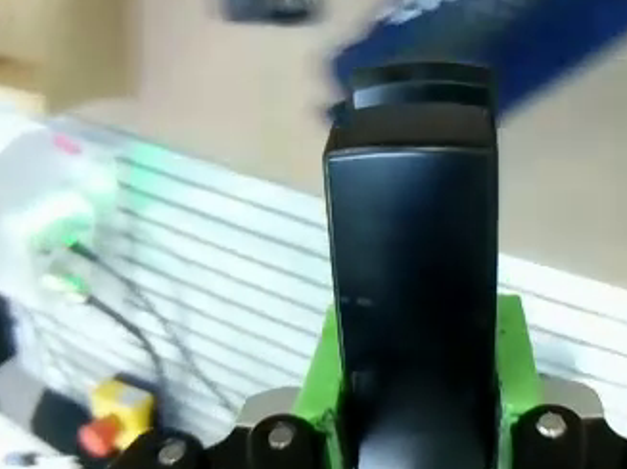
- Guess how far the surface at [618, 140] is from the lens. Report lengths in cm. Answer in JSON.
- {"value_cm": 32.6}
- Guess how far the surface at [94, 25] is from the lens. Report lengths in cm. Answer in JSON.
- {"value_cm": 41.3}
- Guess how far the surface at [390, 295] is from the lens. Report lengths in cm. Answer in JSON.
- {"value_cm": 11.0}
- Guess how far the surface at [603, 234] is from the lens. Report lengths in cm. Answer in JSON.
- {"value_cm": 35.0}
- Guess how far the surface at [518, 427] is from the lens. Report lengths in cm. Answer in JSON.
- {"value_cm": 10.5}
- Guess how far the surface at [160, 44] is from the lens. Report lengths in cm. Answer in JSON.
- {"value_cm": 44.4}
